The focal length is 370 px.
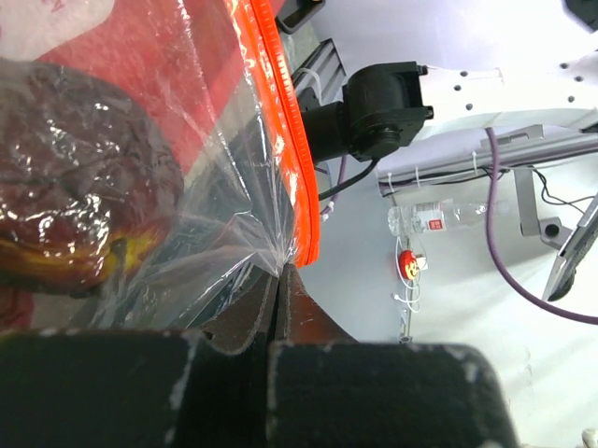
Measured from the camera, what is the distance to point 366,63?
654 mm

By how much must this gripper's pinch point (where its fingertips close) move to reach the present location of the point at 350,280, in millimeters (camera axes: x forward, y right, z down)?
(396, 85, 63)

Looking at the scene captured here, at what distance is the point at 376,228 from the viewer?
0.699 meters

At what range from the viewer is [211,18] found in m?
0.119

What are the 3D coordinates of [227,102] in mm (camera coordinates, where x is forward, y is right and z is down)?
(122, -24, -42)

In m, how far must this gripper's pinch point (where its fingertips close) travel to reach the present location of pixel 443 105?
0.283

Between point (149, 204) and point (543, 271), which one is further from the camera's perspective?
point (543, 271)

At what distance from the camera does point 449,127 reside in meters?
0.373

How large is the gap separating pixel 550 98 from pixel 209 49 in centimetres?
36.1

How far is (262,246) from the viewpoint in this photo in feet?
0.368

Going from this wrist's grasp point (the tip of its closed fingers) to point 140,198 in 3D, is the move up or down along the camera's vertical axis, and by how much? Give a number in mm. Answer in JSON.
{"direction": "up", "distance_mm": 28}

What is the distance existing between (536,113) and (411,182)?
0.381 metres

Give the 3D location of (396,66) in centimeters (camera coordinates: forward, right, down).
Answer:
(35.9, 9.8, -15.8)

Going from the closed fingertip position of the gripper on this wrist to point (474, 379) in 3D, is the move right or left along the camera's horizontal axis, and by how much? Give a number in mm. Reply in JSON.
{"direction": "right", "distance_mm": 21}

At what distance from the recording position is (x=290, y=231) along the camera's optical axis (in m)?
0.110

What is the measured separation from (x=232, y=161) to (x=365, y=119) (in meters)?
0.268

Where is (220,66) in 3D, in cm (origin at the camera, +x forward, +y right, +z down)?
(12.3, -2.6, -5.4)

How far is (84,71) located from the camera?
123 millimetres

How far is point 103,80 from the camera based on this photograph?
0.408 ft

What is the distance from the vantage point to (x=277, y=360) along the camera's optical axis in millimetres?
32

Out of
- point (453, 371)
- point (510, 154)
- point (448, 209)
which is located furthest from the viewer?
point (448, 209)

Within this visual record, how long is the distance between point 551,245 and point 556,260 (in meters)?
0.032

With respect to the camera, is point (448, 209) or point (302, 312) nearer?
point (302, 312)

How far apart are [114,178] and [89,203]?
0.012m

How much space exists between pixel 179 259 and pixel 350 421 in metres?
0.111

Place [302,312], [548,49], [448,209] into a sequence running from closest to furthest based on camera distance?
[302,312] → [548,49] → [448,209]

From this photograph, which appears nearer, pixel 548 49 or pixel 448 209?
pixel 548 49
